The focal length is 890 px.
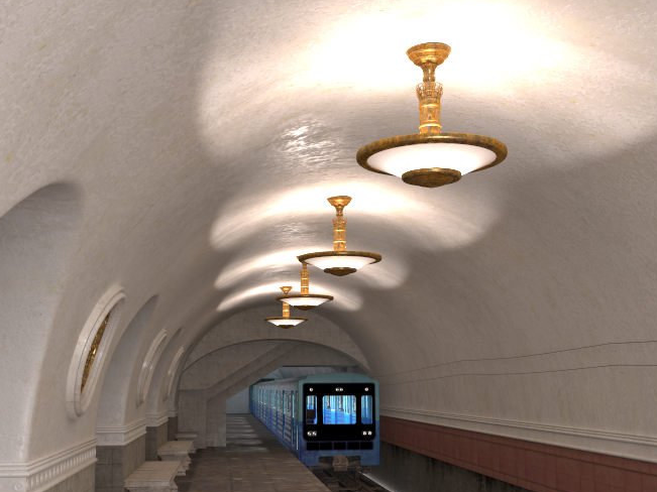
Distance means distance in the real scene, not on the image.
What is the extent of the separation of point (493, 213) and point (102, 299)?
443 cm

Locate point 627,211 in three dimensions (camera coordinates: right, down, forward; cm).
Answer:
(255, -30, 769)

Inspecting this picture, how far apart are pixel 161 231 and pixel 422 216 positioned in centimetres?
407

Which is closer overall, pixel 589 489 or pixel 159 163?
pixel 159 163

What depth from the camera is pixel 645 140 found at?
6594mm

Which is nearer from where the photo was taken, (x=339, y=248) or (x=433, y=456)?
(x=339, y=248)

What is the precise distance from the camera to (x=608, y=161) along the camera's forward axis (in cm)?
722

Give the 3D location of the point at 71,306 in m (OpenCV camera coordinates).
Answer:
(-1.87, 0.44, 6.47)

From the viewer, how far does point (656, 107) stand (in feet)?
20.1

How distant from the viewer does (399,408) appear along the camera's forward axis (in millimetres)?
21730

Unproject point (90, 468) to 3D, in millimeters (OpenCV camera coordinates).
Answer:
(-2400, 2243, 8939)

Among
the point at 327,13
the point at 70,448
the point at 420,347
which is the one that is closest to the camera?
the point at 327,13

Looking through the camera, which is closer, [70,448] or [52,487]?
[52,487]

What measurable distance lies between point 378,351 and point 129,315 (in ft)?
44.1

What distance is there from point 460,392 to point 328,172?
7.66m

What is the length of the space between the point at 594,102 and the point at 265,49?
254 cm

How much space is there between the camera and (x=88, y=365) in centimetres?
798

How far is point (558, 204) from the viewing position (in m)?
8.53

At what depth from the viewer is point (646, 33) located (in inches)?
212

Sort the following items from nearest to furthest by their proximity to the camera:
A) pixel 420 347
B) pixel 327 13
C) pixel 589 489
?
pixel 327 13
pixel 589 489
pixel 420 347

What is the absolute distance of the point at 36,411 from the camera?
6.26 metres

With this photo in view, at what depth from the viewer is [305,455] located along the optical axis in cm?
2311

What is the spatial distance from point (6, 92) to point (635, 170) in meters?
5.18
